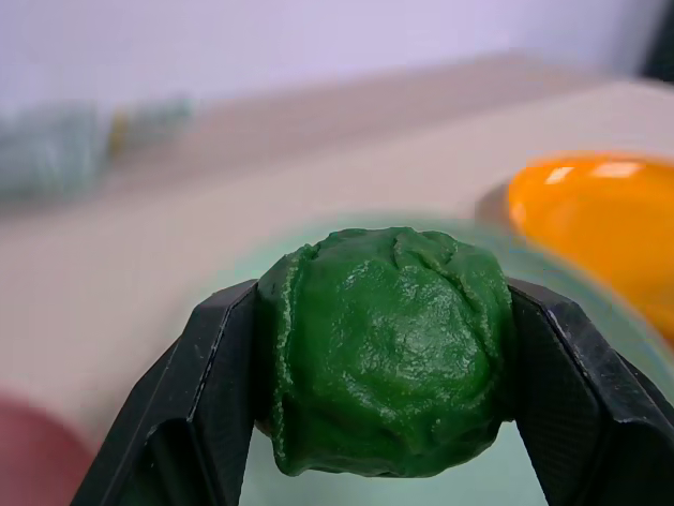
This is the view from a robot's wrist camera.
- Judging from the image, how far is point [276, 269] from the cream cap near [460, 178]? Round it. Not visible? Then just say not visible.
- not visible
